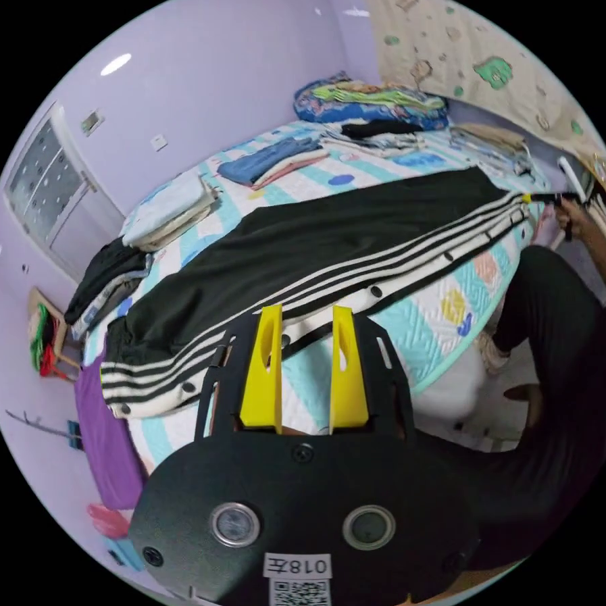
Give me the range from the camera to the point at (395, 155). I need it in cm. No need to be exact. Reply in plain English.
About 55 cm from the camera.

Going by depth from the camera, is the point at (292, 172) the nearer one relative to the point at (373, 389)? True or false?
false

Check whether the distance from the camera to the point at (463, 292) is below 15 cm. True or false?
false

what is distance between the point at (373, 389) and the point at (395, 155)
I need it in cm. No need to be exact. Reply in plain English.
Estimated: 84 cm.

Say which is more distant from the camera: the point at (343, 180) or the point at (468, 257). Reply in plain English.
The point at (343, 180).

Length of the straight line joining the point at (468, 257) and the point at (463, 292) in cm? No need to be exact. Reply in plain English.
My estimate is 8 cm.

